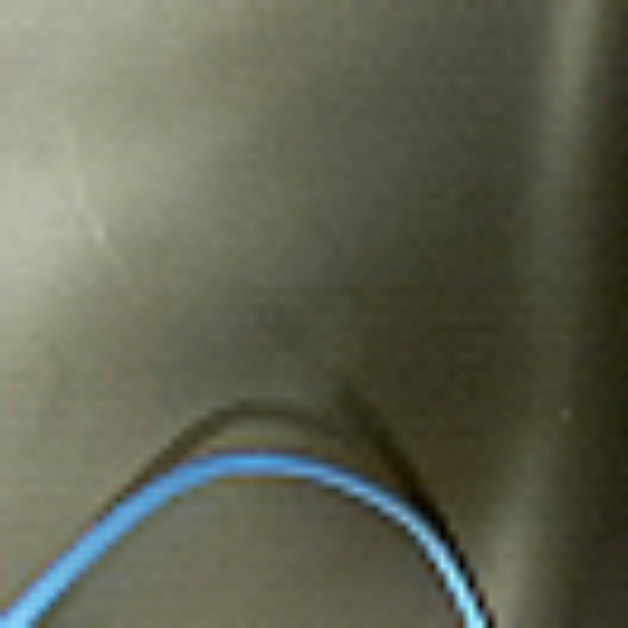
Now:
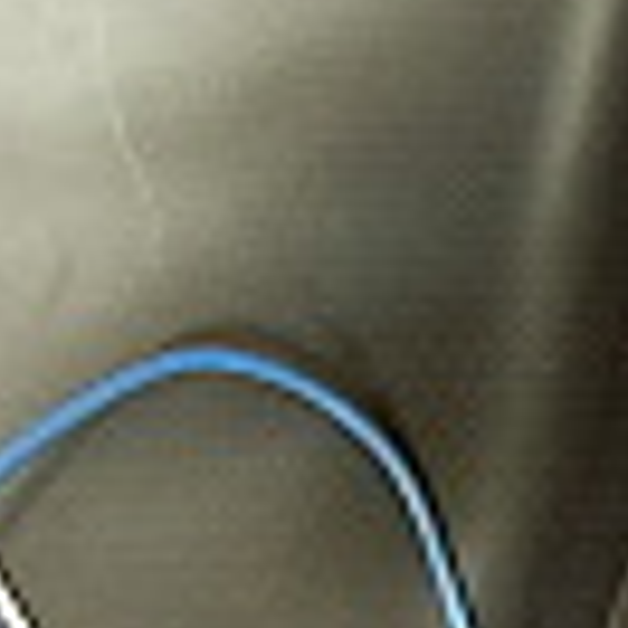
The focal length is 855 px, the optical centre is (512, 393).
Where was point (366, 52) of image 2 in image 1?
[343, 125]
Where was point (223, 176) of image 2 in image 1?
[213, 268]
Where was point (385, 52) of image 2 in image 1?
[363, 122]
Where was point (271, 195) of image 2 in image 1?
[263, 281]
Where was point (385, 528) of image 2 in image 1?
[415, 590]
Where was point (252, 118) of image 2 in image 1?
[235, 207]
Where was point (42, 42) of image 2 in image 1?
[13, 159]
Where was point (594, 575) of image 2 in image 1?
out of view
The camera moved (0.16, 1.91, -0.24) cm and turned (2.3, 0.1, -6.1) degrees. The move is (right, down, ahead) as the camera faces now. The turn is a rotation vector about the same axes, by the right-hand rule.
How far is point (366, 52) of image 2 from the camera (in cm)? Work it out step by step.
In image 1: (343, 125)
Lens distortion: small
With the camera's turn undone = (343, 125) rotated by (-2.3, -0.1, 6.1) degrees = (371, 146)
Shift in y = 146 - 52 = 94 px
Pixels from centre = 146 - 393 = -247 px
Depth = (focal length * move down - pixels from centre * move ahead) / shift = (855 * 1.91 - (-247) * (-0.24)) / 94 = (1633.05 - 59.28) / 94 = 1573.77 / 94 = 16.7 cm
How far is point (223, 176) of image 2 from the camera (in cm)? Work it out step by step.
In image 1: (213, 268)
Lens distortion: small
With the camera's turn undone = (213, 268) rotated by (-2.3, -0.1, 6.1) degrees = (226, 272)
Shift in y = 272 - 176 = 96 px
Pixels from centre = 272 - 393 = -121 px
Depth = (focal length * move down - pixels from centre * move ahead) / shift = (855 * 1.91 - (-121) * (-0.24)) / 96 = (1633.05 - 29.04) / 96 = 1604.01 / 96 = 16.7 cm
